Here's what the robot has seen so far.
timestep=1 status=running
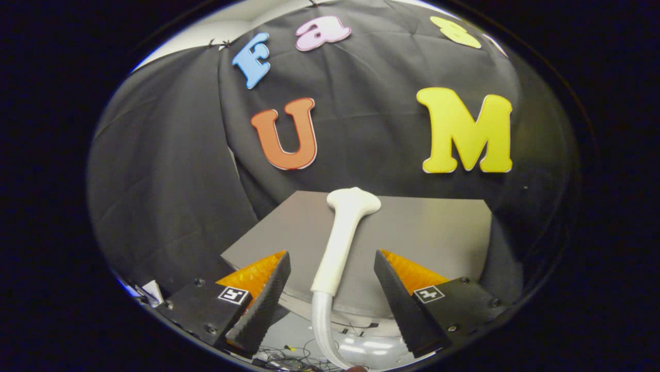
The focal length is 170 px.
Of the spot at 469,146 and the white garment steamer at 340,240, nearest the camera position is the white garment steamer at 340,240.
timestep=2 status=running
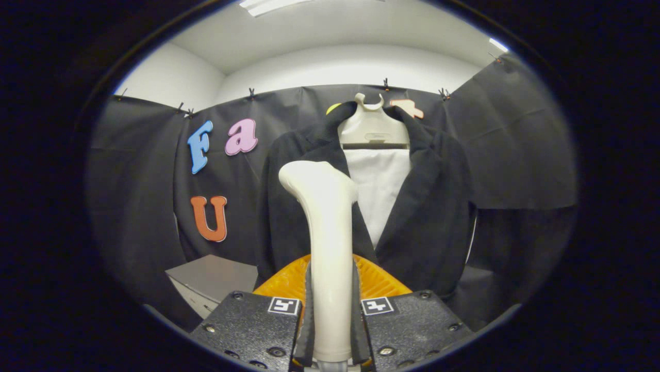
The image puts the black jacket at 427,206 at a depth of 23 cm.
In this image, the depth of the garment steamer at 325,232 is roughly 12 cm.
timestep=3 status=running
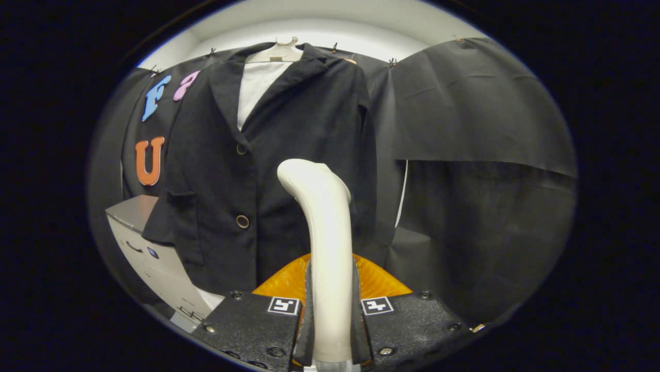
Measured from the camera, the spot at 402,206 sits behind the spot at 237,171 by 60 cm.
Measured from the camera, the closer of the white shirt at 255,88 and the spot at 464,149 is the white shirt at 255,88.
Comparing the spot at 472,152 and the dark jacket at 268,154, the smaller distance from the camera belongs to the dark jacket at 268,154.
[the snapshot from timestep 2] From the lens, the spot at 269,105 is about 71 cm away.
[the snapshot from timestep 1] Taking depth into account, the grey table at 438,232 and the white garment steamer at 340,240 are 16 cm apart.
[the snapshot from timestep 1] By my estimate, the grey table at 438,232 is 22 cm from the camera.
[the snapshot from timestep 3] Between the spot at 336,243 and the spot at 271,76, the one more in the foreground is the spot at 336,243.
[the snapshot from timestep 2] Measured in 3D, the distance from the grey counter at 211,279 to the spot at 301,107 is 92 cm.
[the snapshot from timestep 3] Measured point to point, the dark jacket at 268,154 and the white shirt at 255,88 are 16 cm apart.
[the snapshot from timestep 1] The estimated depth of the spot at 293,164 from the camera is 60 cm.
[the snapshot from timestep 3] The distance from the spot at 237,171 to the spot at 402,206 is 79 cm.
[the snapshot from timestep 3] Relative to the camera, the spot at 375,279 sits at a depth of 9 cm.
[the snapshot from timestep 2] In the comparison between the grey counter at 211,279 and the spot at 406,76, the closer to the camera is the grey counter at 211,279.
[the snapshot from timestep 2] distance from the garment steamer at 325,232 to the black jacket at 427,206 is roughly 19 cm
